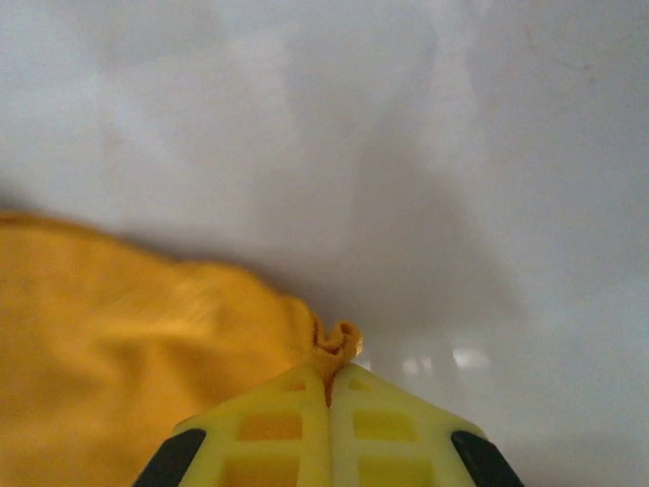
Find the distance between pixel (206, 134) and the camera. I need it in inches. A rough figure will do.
3

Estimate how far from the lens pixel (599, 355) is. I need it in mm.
99

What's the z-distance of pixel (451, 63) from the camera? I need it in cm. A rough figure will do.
8

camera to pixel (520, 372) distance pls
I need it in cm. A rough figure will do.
10

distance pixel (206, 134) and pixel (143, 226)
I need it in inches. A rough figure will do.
1

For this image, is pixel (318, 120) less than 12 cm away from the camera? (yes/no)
yes

